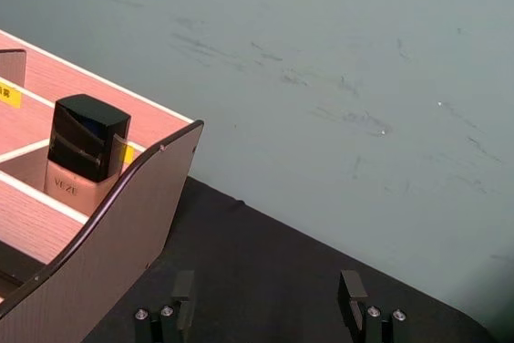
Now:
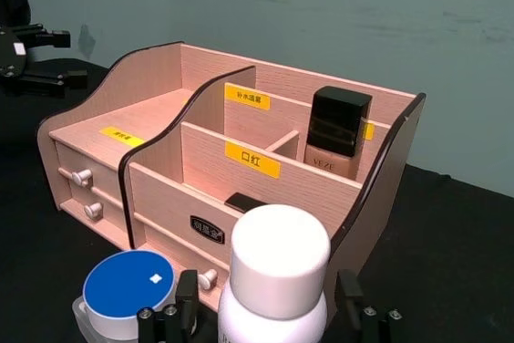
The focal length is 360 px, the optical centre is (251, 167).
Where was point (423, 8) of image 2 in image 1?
[235, 34]
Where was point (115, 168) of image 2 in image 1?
out of view
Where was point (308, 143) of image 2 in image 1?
[49, 159]
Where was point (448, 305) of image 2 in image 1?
out of view
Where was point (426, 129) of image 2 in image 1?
[229, 154]
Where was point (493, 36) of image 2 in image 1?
[290, 76]
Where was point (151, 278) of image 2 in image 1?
out of view
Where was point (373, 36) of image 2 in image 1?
[187, 50]
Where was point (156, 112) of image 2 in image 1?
out of view
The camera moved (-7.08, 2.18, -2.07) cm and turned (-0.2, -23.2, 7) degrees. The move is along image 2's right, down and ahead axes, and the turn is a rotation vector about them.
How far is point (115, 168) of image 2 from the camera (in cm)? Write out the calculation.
Match in image 1: out of view, so can't triangulate
Depth by eye ≈ 28.0 cm
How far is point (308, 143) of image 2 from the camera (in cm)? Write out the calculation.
Match in image 1: (49, 159)
Lens distortion: small
Corrected for the turn = (49, 159) rotated by (0.2, 23.2, -7) degrees = (213, 172)
Disparity in x = 213 − 308 = -95 px
Pixels from centre = 213 − 251 = -38 px
Depth = (focal length × move right − pixels from centre × move ahead) / disparity = (360 × (-7.08) − (-38) × (-2.07)) / (-95) = (-2548.8 − 78.66) / (-95) = -2627.46 / (-95) = 27.7 cm
